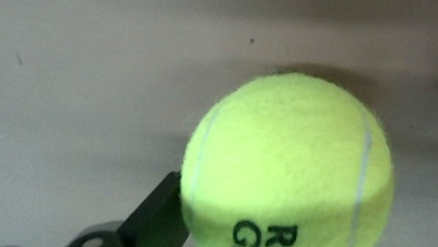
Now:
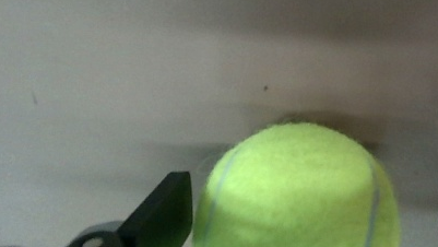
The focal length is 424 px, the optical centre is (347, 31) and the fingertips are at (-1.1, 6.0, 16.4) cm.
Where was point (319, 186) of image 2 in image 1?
[307, 132]
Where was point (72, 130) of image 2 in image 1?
[67, 111]
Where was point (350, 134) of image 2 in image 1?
[339, 83]
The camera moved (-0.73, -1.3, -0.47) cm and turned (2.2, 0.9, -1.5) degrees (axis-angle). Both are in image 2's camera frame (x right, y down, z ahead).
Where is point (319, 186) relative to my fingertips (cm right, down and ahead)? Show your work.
Match in image 1: (307, 132)
Lens distortion: small
Corrected for the turn = (307, 132) rotated by (-2.2, -0.9, 1.5) degrees = (297, 148)
Disparity in y = 148 - 186 = -38 px
Pixels from centre = 148 - 31 = 117 px
Depth = (focal length * move down - pixels from centre * move ahead) / disparity = (424 * (-1.3) - 117 * (-0.47)) / (-38) = (-551.2 - (-54.99)) / (-38) = -496.21 / (-38) = 13.1 cm
Right of the camera = (x - centre x) * depth / focal length = (319 - 347) * 13.1 / 424 = -0.9 cm
Down from the camera = (y - centre y) * depth / focal length = (186 - 31) * 13.1 / 424 = 4.8 cm
From the fingertips = (right, down, depth) - fingertips = (-0.9, 4.8, 13.1) - (-1.1, 6.0, 16.4) = (0.2, -1.2, -3.3) cm
Between the fingers? maybe
